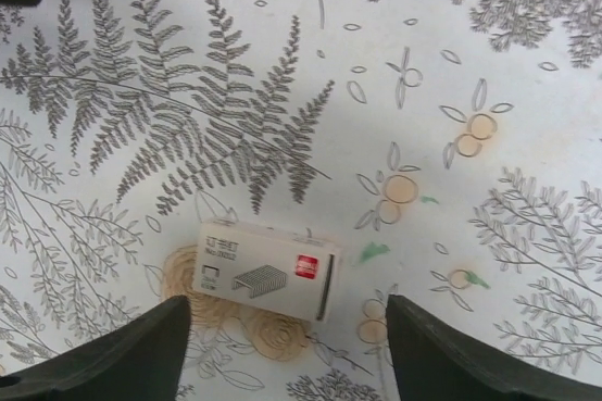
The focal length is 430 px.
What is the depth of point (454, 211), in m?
0.165
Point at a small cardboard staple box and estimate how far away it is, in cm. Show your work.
Pixel: (251, 265)
Edges: (196, 252), (334, 284)
Size in the image = sqrt((334 - 196)**2 + (284 - 252)**2) = 142 px
True size ~ 5.8 cm
Depth = focal length * true size / size in the image = 430 * 5.8 / 142 = 17.6 cm
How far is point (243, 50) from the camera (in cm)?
17.0
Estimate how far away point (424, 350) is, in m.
0.110
